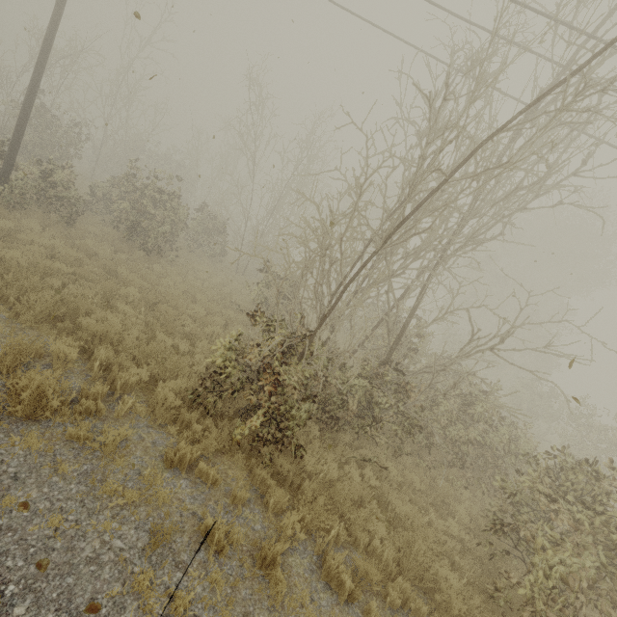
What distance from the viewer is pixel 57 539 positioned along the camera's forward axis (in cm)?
344

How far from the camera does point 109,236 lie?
42.4ft

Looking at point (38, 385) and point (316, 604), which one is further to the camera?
point (38, 385)

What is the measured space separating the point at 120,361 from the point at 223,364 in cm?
228

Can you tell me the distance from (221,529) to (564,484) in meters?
6.83

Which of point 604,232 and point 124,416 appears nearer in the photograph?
point 124,416

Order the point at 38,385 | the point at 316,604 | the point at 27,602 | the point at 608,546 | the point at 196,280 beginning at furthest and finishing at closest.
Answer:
the point at 196,280, the point at 608,546, the point at 38,385, the point at 316,604, the point at 27,602

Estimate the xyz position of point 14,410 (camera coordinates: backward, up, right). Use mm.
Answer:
(-4422, -1458, -4208)

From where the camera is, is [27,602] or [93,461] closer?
[27,602]

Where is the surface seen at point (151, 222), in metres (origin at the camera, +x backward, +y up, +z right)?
(-13.52, 3.78, -6.86)

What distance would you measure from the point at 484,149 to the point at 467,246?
2832 mm

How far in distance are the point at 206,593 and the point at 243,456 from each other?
2.56 m

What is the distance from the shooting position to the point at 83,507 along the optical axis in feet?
12.6

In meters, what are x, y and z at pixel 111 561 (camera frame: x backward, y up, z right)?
(-3.49, -2.87, -2.23)

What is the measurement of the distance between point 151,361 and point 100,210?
1471 cm

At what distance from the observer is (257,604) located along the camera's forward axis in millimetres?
3818

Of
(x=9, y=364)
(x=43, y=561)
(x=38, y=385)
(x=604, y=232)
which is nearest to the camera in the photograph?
(x=43, y=561)

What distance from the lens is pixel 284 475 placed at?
20.0ft

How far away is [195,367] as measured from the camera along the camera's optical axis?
7625mm

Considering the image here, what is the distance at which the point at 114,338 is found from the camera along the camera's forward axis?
22.2 ft

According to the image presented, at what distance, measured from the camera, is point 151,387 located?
6.75 m

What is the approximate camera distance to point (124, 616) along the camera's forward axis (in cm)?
314

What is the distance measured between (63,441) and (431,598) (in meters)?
6.49
